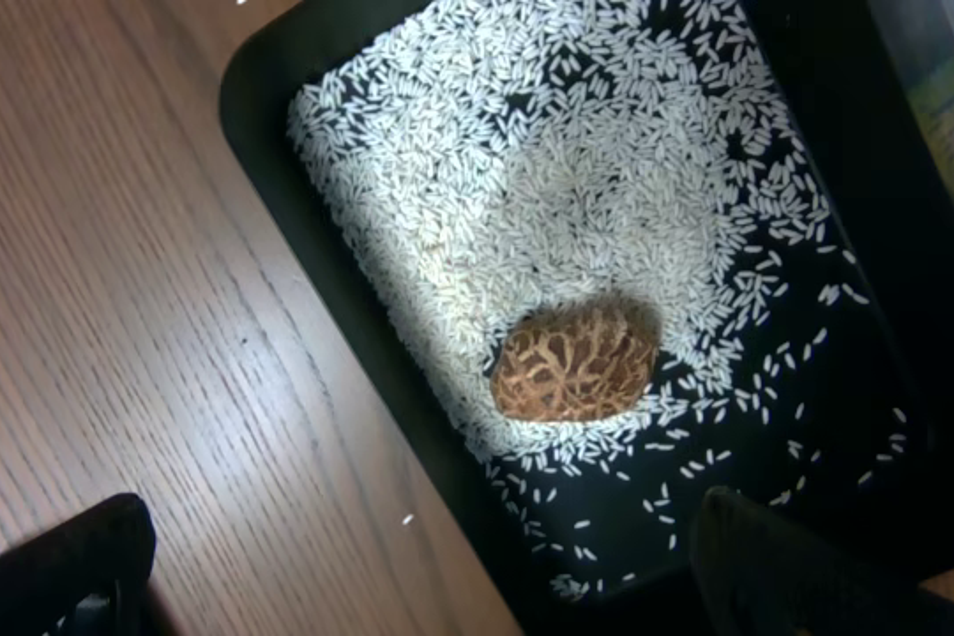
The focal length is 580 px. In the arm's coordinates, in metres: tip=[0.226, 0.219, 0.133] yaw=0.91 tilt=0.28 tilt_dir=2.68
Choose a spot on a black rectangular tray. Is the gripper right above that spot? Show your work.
Black rectangular tray: at (907, 529)
Going straight down, the gripper lands at: (440, 341)
Gap right in the image: about 0.185 m
Gap up in the image: about -0.068 m
Image right, in the arm's axes = (cos(yaw), sin(yaw)) = (cos(0.91), sin(0.91)) = (0.614, 0.790)
Image up, in the arm's axes = (-sin(yaw), cos(yaw)) = (-0.790, 0.614)
Move = gap right * image right + gap up * image up = 0.185 * (0.614, 0.790) + (-0.068) * (-0.790, 0.614) = (0.167, 0.104) m
New position = tip + move = (0.226, 0.219) + (0.167, 0.104) = (0.393, 0.323) m
Distance to move = sqrt(0.167^2 + 0.104^2) = 0.197 m
Lined up (within 0.02 m)? 0.197 >= 0.02, so no
